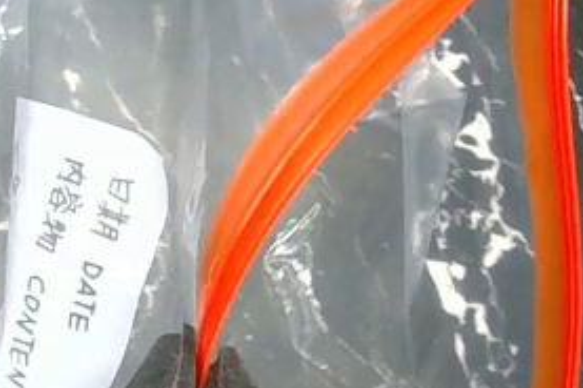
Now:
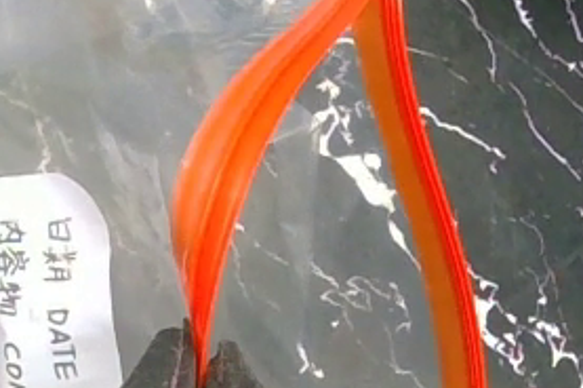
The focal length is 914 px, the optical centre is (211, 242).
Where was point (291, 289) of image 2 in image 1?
[348, 371]
